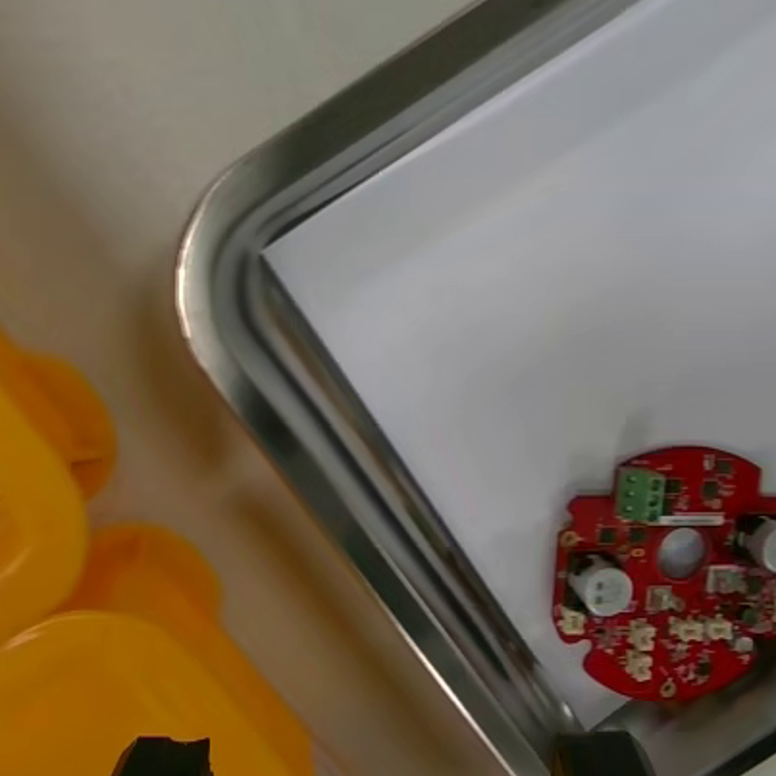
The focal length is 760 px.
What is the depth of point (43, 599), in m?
0.169
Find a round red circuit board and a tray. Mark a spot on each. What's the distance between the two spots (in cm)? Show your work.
Round red circuit board: pixel (709, 626), depth: about 25.8 cm
Tray: pixel (428, 357), depth: about 23.3 cm
Offset across the image: about 13.3 cm
Depth offset = 25.8 - 23.3 = 2.5 cm
Straight-line distance = sqrt(offset across the image^2 + depth offset^2) = sqrt(13.3^2 + 2.5^2) = 13.5 cm
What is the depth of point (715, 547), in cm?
26.1
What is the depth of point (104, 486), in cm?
23.2
